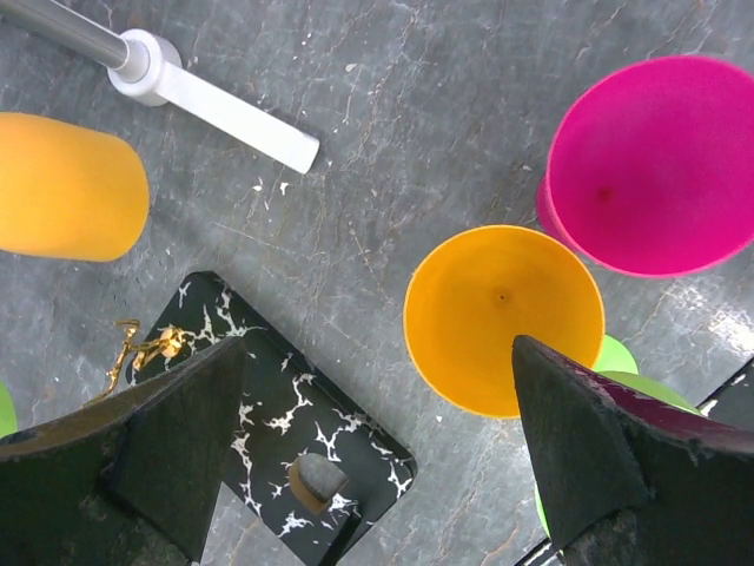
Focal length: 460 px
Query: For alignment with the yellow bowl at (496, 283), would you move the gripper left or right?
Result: Right
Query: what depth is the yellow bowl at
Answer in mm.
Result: ~274 millimetres
